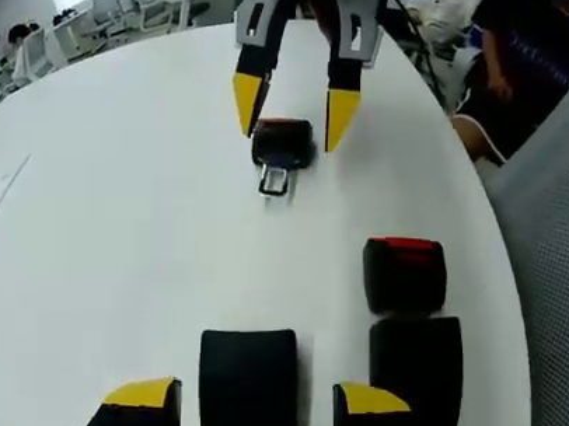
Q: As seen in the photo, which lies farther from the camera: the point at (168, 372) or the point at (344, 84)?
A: The point at (344, 84).
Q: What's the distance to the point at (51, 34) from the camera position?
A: 1.988 m.
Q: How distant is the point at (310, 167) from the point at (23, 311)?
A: 0.287 m.
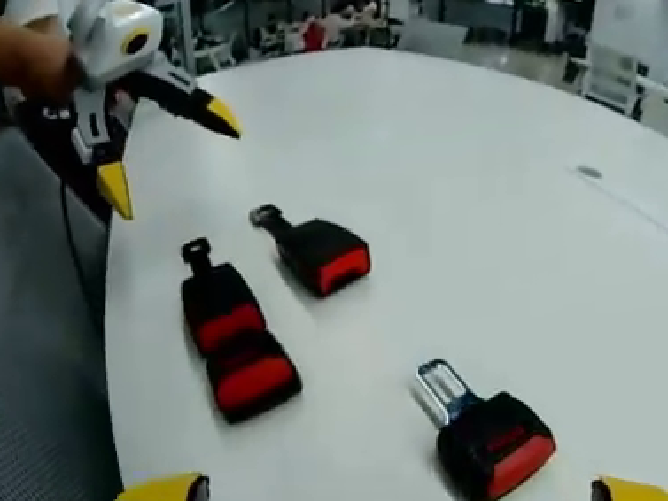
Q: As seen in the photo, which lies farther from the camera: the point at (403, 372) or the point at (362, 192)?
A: The point at (362, 192).
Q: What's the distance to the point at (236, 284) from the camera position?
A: 0.263 m.
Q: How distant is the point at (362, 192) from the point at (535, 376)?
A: 0.273 m.
